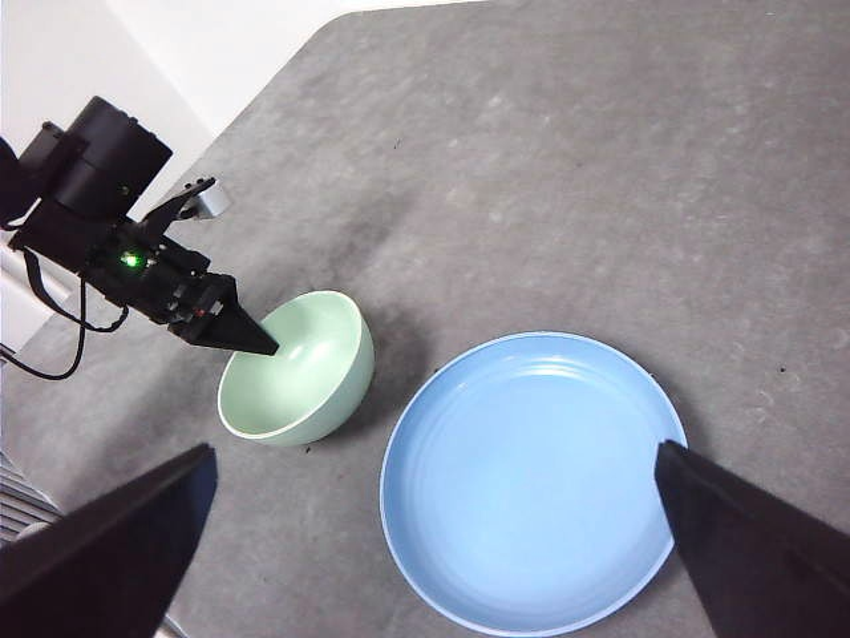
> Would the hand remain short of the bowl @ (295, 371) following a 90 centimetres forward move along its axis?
No.
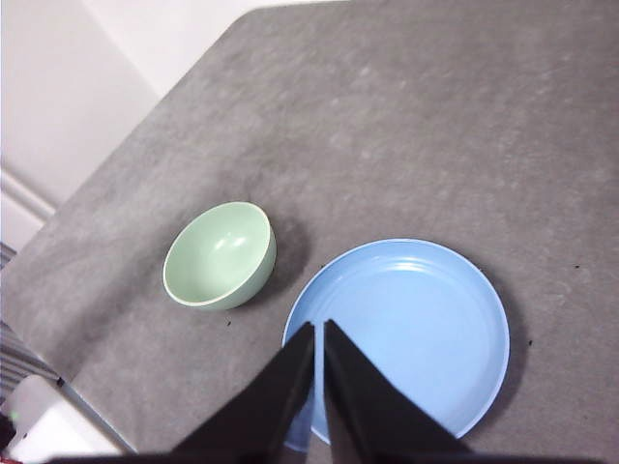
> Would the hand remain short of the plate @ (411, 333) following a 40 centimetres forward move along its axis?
No.
